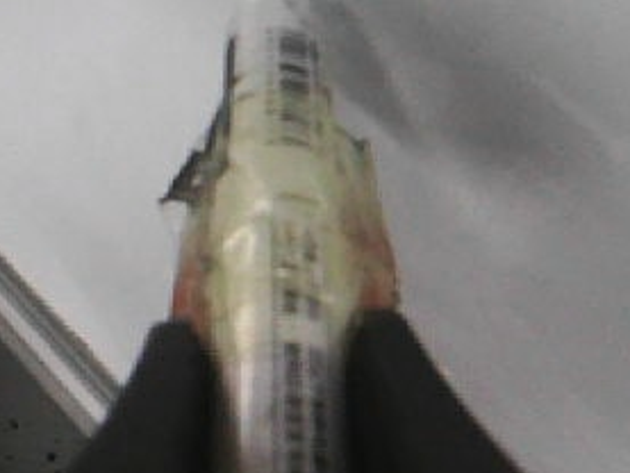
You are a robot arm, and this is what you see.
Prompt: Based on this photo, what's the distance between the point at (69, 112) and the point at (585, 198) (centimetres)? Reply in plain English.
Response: The distance from the point at (69, 112) to the point at (585, 198) is 11.3 cm.

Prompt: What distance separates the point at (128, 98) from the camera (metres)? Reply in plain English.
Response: The estimated depth of the point at (128, 98) from the camera is 0.215 m.

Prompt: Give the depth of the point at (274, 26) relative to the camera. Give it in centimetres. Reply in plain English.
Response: Relative to the camera, the point at (274, 26) sits at a depth of 14.5 cm.

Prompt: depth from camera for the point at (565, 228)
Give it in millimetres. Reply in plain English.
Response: In this image, the depth of the point at (565, 228) is roughly 168 mm.

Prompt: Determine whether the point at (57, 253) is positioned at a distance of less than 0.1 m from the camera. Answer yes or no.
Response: No

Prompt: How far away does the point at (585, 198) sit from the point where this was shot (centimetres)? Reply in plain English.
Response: From the viewpoint of this photo, the point at (585, 198) is 16.3 cm away.

